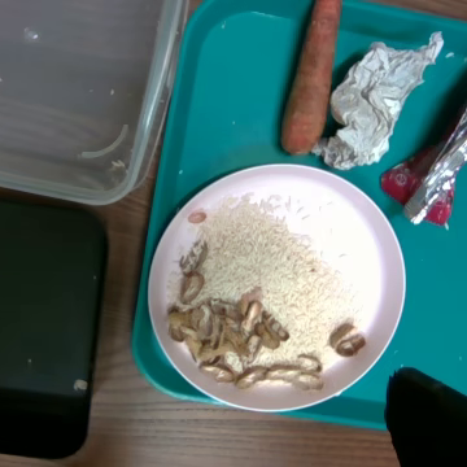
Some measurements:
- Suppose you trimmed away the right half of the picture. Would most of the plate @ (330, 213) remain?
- no
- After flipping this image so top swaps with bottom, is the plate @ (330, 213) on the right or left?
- right
